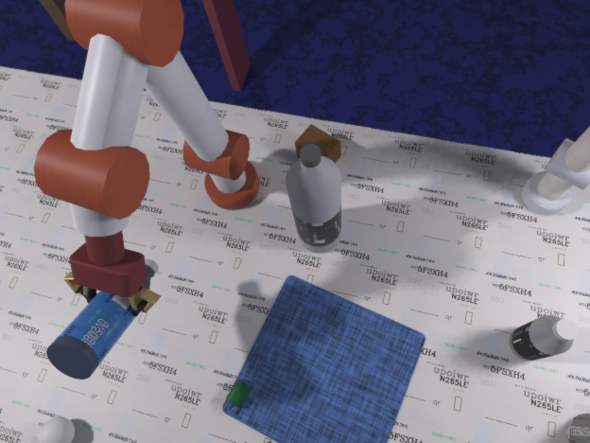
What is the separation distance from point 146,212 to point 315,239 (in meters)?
0.393

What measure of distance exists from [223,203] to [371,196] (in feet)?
1.007

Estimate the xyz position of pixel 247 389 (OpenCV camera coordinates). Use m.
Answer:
(-0.084, 0.296, 0.790)

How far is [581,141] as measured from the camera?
693mm

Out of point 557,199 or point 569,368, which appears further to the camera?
point 557,199

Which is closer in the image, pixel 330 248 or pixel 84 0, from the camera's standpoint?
pixel 84 0

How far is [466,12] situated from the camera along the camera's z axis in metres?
2.131

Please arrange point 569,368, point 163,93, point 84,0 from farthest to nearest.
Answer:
point 569,368 > point 163,93 > point 84,0

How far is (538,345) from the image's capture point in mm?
697

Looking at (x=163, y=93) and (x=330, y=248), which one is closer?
(x=163, y=93)

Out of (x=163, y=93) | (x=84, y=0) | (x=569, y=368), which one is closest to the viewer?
(x=84, y=0)

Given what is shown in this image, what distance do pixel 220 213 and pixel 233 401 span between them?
0.377 metres

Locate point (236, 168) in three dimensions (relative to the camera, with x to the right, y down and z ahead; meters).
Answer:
(-0.108, -0.098, 0.836)

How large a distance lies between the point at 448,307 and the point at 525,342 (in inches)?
5.55

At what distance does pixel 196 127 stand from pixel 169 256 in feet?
1.106

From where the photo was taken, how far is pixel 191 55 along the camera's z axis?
2.193 m

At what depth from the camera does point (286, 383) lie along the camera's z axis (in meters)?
0.808

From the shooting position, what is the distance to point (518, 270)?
850 mm

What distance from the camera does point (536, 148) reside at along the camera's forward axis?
1.825m

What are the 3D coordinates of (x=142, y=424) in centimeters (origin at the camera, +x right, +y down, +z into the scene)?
(-27.5, 36.5, 80.7)

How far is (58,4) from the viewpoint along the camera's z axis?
2.096 m

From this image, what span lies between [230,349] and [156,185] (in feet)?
1.321

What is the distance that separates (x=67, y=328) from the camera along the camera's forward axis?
23.24 inches
